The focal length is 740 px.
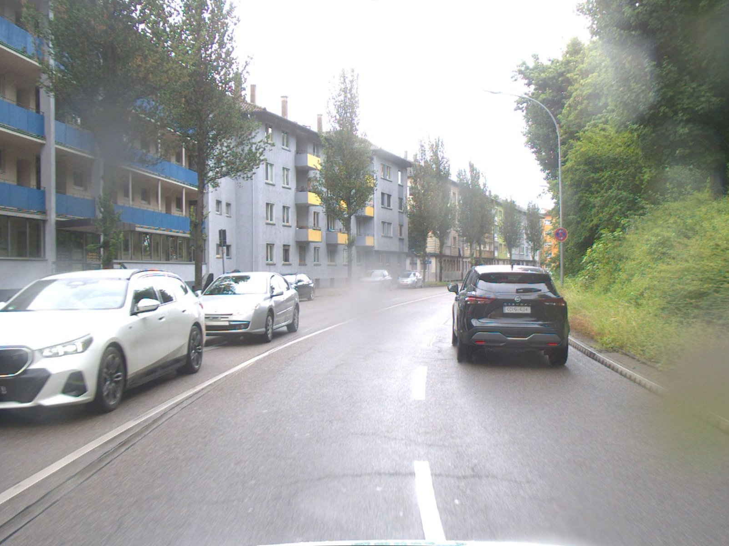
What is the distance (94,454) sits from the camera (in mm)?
6268

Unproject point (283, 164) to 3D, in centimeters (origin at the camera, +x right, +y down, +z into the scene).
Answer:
(-595, -758, 5377)

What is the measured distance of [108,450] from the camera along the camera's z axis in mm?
6436

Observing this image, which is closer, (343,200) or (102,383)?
(102,383)

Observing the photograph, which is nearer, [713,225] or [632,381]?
[632,381]

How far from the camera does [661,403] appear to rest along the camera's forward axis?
354 inches

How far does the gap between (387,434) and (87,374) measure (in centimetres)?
309

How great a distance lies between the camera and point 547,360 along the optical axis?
1125 cm

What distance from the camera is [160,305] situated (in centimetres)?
917

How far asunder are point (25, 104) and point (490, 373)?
24.2m

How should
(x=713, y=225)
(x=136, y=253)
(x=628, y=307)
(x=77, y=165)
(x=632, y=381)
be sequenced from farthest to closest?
(x=136, y=253), (x=77, y=165), (x=713, y=225), (x=628, y=307), (x=632, y=381)

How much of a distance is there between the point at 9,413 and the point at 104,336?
1189mm

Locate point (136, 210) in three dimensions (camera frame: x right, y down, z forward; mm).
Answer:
(-10771, -2805, 34770)

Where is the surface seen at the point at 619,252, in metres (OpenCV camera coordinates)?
(7.93, -0.61, 22.75)

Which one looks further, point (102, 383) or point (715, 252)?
point (715, 252)

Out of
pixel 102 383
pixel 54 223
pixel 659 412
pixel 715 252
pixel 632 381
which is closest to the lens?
pixel 102 383

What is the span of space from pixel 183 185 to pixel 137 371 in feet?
110

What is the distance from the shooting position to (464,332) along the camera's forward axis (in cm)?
1170

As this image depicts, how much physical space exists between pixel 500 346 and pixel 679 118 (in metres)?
14.4

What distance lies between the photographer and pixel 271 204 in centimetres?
5212

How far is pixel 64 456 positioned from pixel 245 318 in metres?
8.52

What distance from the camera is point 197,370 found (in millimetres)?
10892

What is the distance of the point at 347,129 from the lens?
162 feet
